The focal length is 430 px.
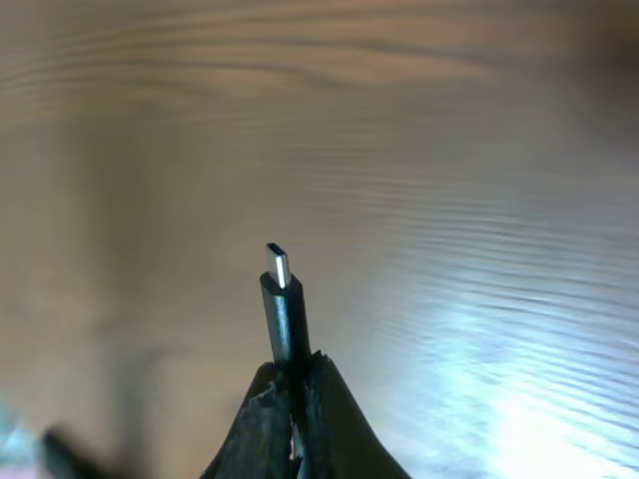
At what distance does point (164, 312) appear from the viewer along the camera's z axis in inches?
13.09

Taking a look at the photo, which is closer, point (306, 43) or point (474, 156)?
point (474, 156)

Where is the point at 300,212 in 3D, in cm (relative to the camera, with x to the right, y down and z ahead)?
(-1.1, -1.5, 24.1)

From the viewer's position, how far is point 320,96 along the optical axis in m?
0.222

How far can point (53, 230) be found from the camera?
43.3 cm

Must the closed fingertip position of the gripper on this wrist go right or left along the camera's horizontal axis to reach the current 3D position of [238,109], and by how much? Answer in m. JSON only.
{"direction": "left", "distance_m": 0.041}

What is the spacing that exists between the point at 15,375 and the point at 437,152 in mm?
662

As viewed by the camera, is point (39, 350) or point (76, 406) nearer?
point (76, 406)

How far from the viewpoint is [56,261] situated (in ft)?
1.443

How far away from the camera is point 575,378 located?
0.175 metres

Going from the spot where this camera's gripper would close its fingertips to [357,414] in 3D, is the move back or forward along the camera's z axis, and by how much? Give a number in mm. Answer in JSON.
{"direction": "back", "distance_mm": 22}

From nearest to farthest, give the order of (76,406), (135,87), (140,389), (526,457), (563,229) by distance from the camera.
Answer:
1. (563,229)
2. (526,457)
3. (135,87)
4. (140,389)
5. (76,406)

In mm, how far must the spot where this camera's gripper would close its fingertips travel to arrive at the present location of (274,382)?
11

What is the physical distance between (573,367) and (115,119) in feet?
1.117

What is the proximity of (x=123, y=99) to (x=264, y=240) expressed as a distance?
0.175m

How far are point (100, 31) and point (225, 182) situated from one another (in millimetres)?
183

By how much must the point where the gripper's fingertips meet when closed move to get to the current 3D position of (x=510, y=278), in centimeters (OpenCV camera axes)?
(8.6, -1.8, 8.8)

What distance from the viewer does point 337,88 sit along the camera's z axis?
21.5 centimetres

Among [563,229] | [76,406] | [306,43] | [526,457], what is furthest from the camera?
[76,406]

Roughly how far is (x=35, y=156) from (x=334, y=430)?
49.0cm

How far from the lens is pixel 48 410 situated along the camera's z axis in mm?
522

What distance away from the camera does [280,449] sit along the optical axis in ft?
0.211

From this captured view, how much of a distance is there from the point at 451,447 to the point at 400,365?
0.143 feet

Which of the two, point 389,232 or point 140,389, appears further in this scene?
point 140,389

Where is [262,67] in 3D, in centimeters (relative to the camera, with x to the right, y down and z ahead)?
(-3.2, -9.7, 24.0)

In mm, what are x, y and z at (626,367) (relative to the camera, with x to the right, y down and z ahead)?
(111, 47, 165)

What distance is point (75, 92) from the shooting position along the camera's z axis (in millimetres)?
364
